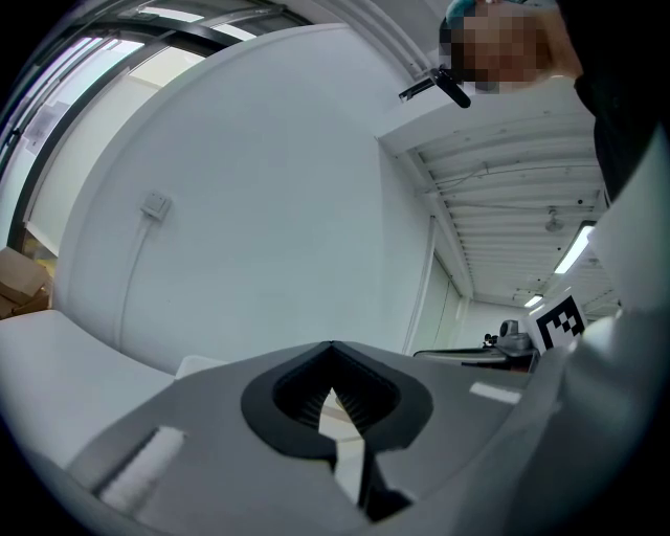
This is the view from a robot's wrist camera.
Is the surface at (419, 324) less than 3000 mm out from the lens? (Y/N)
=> Y
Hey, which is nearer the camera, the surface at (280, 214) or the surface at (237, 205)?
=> surface at (237, 205)
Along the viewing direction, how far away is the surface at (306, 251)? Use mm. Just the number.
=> 728
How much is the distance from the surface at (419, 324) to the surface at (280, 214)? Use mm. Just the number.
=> 2244
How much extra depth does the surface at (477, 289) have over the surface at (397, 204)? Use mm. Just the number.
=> 2514
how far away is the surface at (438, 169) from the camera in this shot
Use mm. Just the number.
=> 1292
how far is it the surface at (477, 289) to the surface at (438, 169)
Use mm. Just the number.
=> 4364
